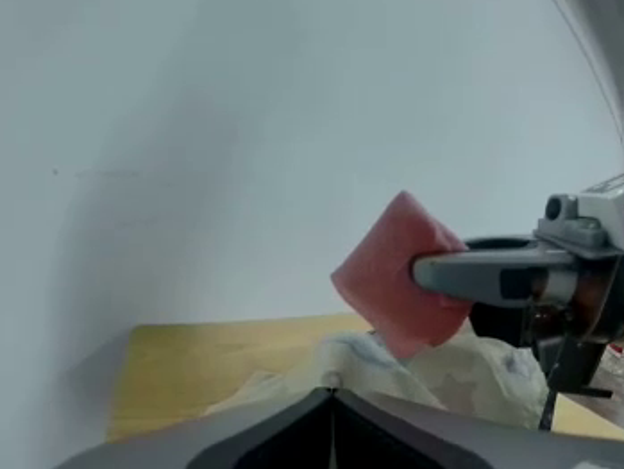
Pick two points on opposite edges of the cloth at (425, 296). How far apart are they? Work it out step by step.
Physical size ≈ 9.9 cm
Edges: (365, 236), (459, 330)
Size in the image = sqrt((459 - 365)^2 + (330 - 236)^2) = 133 px
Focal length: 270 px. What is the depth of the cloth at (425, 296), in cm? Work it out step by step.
Distance from the camera = focal length * physical size / size in the image = 270 * 9.9 / 133 = 20.1 cm
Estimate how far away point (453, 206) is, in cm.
67.7
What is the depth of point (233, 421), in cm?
7.4
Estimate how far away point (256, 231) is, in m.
0.459
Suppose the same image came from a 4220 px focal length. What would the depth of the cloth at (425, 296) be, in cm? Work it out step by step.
Distance from the camera = focal length * physical size / size in the image = 4220 * 9.9 / 133 = 314.1 cm
